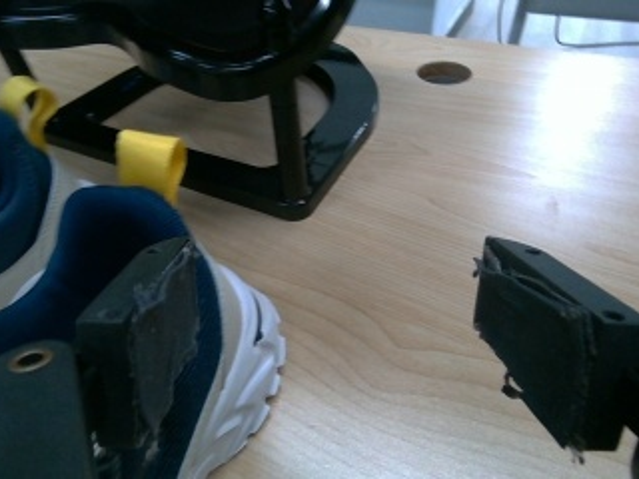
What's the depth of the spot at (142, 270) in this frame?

8.3cm

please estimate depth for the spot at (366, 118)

33.7cm

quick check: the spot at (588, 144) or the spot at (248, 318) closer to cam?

the spot at (248, 318)

